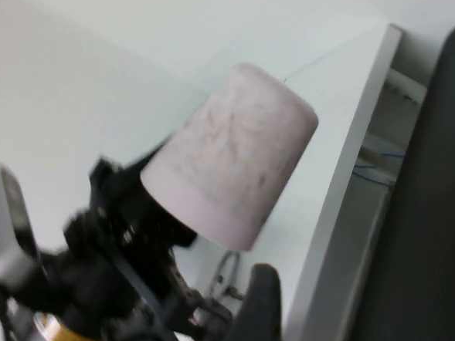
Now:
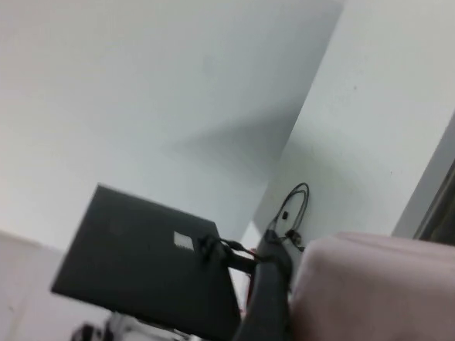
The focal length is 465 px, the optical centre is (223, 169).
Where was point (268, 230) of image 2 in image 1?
[207, 297]
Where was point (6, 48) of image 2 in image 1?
out of view
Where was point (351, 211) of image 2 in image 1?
[277, 248]
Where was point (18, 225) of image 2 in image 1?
out of view
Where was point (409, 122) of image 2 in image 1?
[313, 167]
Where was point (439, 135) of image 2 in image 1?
[335, 167]
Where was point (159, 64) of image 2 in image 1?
[100, 153]
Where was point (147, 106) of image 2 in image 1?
[88, 190]
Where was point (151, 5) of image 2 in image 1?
[94, 103]
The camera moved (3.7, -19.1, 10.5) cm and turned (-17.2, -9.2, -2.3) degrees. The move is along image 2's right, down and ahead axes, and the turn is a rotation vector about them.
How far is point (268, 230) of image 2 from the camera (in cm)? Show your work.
Same point in image 1: (207, 297)
Lens distortion: small
With the camera's turn undone = (207, 297) rotated by (17.2, 9.2, 2.3) degrees = (280, 155)
Shift in y = 155 − 230 = -75 px
Pixels from centre = 155 − 169 = -14 px
Depth = (focal length × move down − pixels from centre × move ahead) / shift = (465 × (-19.1) − (-14) × 10.5) / (-75) = (-8881.5 − (-147)) / (-75) = -8734.5 / (-75) = 116.5 cm
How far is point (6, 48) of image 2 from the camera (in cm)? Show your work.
Same point in image 1: out of view, so can't triangulate
Estimated depth ≈ 116.0 cm
